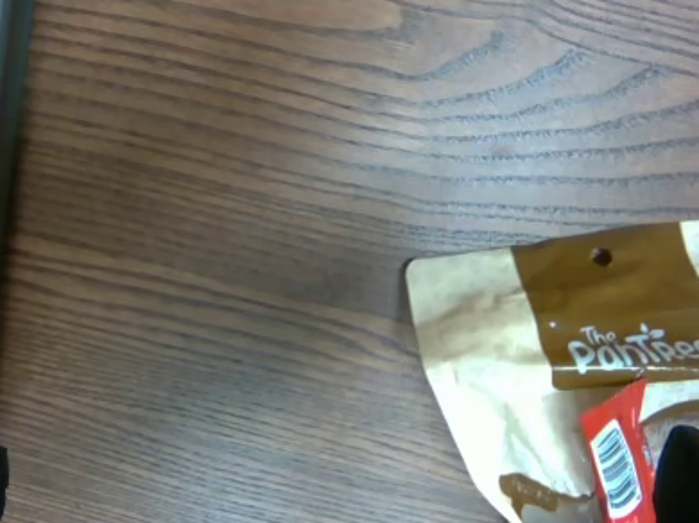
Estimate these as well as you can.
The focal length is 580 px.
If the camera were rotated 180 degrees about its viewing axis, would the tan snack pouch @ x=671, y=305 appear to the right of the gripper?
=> No
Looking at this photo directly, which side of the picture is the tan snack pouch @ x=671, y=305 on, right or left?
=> Right
